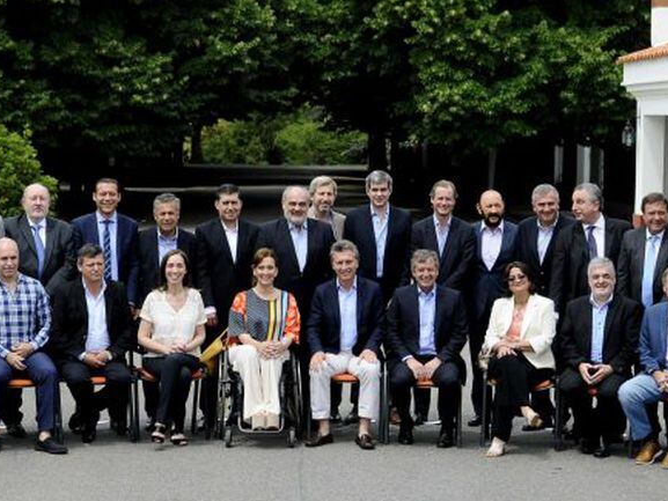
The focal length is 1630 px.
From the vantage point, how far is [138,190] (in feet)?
179

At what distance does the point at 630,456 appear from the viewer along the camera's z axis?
12.1m

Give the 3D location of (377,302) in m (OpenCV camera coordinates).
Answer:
(0.34, 0.41, 12.84)

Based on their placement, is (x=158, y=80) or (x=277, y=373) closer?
(x=277, y=373)

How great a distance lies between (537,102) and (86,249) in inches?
1059

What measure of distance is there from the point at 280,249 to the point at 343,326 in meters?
0.95

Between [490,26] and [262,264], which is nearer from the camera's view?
[262,264]

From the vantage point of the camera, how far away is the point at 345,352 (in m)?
12.8

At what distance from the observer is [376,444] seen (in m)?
12.5

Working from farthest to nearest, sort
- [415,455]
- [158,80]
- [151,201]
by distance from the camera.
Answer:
[151,201] > [158,80] > [415,455]

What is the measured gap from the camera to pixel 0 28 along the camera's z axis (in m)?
35.8

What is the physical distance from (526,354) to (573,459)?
0.97 metres

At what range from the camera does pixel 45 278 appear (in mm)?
13276

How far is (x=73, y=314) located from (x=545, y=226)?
388cm

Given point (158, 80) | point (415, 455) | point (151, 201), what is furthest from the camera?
point (151, 201)

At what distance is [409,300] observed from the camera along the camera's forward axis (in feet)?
41.9

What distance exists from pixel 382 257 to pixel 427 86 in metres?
25.3

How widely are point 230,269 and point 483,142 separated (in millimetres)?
26183

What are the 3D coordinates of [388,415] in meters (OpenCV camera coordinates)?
(0.42, 1.28, 12.75)

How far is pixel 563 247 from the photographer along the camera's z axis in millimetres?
13121

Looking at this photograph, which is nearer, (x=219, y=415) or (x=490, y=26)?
(x=219, y=415)

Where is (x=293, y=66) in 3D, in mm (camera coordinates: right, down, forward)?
(-1098, -4993, 44194)

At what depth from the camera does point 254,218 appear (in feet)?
136
